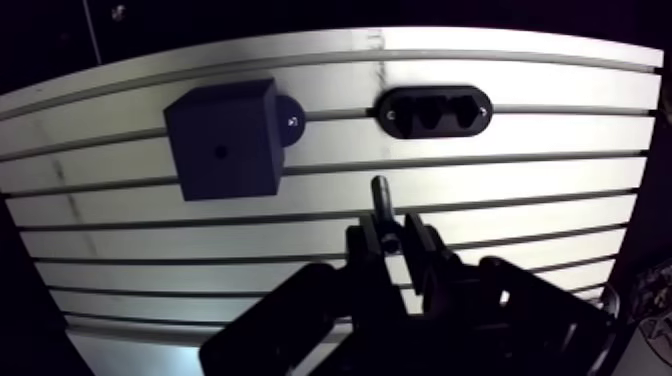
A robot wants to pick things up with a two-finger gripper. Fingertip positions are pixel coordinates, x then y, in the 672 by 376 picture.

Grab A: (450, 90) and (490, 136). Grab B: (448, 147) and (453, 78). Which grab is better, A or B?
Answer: B

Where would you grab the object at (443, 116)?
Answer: [[436, 80], [436, 146]]

